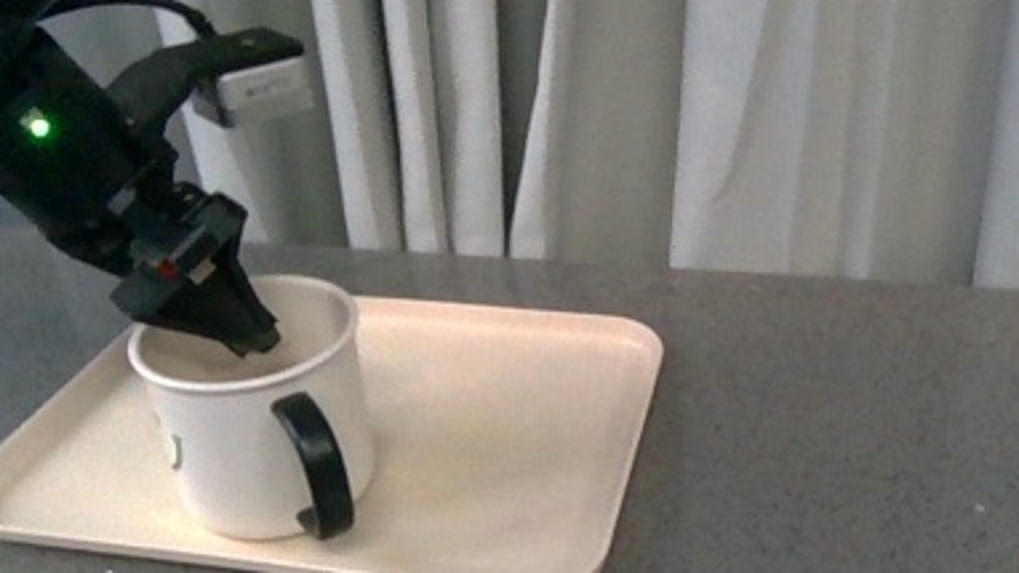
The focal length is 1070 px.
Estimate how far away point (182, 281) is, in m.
0.410
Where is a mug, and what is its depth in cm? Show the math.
Position in the image: (268, 438)
Endpoints: (162, 424), (363, 399)
Size in pixels = sqrt((363 - 162)^2 + (424 - 399)^2) = 203 px
Real size ≈ 8.1 cm
Distance = focal length * real size / size in pixels = 1070 * 8.1 / 203 = 42.7 cm
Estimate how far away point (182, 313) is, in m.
0.427
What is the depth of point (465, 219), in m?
0.695
